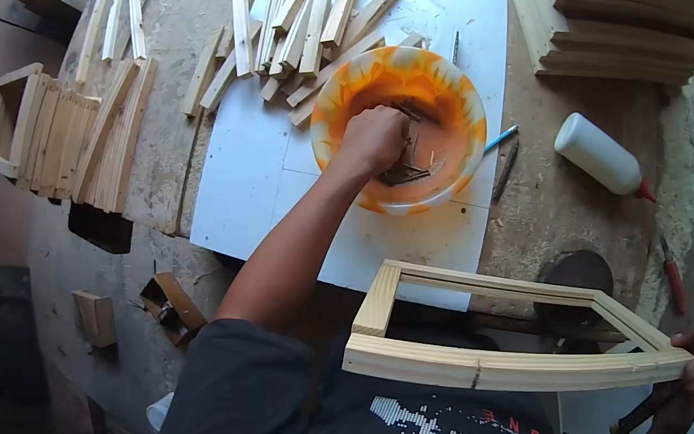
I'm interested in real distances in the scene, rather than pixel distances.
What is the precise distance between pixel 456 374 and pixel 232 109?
1.768 ft

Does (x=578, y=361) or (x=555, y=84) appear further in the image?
(x=555, y=84)

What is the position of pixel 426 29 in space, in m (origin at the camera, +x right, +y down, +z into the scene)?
(0.136, -0.318, 0.503)

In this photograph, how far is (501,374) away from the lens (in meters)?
0.207

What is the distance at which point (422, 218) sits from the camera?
1.634 feet

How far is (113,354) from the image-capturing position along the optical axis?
1.622 m

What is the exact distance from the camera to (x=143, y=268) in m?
1.476

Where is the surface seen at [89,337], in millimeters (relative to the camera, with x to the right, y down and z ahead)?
(-1521, 739, 1487)

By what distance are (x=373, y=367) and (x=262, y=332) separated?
0.118m

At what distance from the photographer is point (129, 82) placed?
570mm

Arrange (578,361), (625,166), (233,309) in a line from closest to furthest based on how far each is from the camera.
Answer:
(578,361) < (233,309) < (625,166)

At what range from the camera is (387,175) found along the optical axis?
19.89 inches

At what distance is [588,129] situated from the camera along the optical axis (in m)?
0.383

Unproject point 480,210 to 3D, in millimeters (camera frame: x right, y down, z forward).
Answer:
(200, -8, 482)

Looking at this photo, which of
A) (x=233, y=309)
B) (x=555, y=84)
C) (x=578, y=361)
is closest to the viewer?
(x=578, y=361)

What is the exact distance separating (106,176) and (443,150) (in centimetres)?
66.4

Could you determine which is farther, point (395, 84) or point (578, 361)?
point (395, 84)

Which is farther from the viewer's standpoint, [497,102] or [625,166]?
[497,102]

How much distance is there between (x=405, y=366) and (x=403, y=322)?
24.38 inches

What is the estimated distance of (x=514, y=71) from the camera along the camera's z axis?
0.470 metres

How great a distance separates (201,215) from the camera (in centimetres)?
56.9

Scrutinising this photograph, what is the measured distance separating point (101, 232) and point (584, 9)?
1108 millimetres

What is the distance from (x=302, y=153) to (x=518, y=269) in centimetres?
38.9
